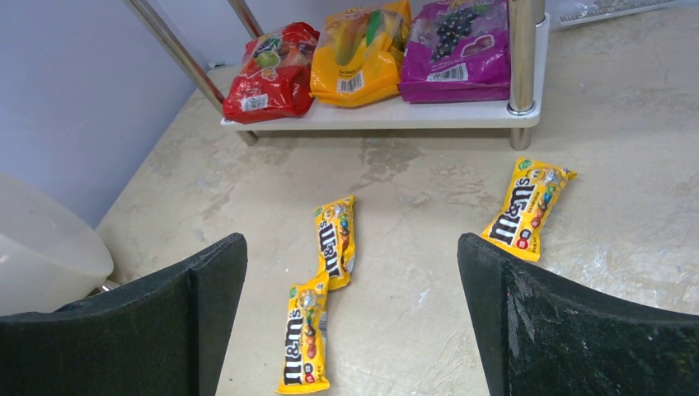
Prompt: If a box is put right beside the red pouch @ (270, 88) on its right-hand side in the picture, is it horizontally closer to the purple pouch @ (455, 70) than the red pouch @ (270, 88) is?
A) yes
B) no
Response: A) yes

Prompt: A graduated filter darkens the photo progressively toward its bottom edge. Which of the packet @ (333, 214) or the red pouch @ (270, 88) gets darkened more?
A) the red pouch
B) the packet
Response: B) the packet

Prompt: If I add a logo on one half, which half makes it overlap the purple pouch @ (455, 70), right or left?
A) right
B) left
Response: A) right

